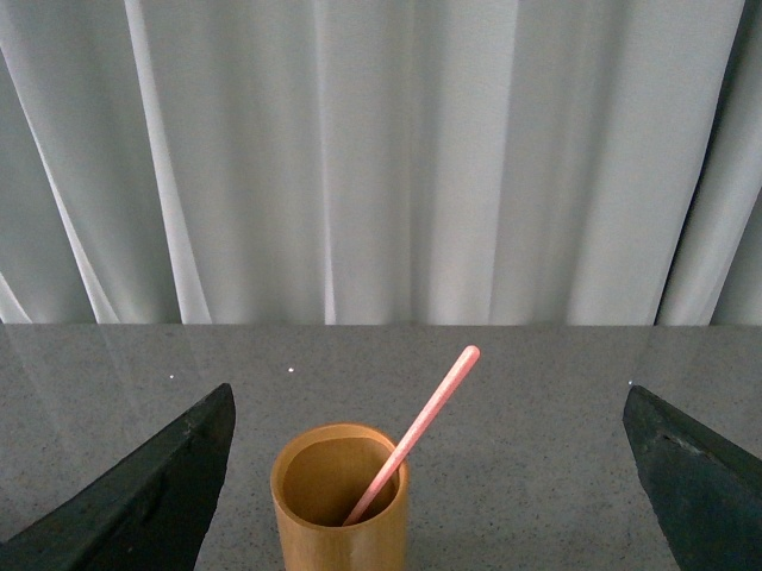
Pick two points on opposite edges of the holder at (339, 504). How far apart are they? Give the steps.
Physical size ~ 7.8 cm
Opposite edges: (273, 497), (407, 497)
Apparent size = 407 - 273 = 134 px
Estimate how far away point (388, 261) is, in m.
0.62
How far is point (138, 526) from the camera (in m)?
0.07
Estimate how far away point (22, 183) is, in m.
0.59
